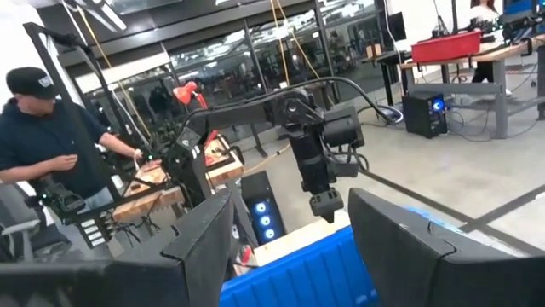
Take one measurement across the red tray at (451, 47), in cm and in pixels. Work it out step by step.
Real size ≈ 22.8 cm
Edge pixels: (444, 37), (448, 59)
Apparent size = √((448 - 444)² + (59 - 37)²) = 22 px
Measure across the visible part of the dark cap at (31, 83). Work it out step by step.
Real size ≈ 14.8 cm
Edge pixels: (29, 94), (35, 67)
Apparent size = √((35 - 29)² + (94 - 67)²) = 28 px
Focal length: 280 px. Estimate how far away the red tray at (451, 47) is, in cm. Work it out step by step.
Distance = focal length · real size / apparent size = 280 · 22.8 / 22 = 290.2 cm
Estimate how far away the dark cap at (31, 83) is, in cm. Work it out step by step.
Distance = focal length · real size / apparent size = 280 · 14.8 / 28 = 148.0 cm
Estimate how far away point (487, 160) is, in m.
2.376
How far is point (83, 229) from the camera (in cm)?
155.7
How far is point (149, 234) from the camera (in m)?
1.626
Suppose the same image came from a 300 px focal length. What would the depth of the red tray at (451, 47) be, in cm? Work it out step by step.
Distance = focal length · real size / apparent size = 300 · 22.8 / 22 = 310.9 cm
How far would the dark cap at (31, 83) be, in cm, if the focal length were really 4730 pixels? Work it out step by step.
Distance = focal length · real size / apparent size = 4730 · 14.8 / 28 = 2500.1 cm
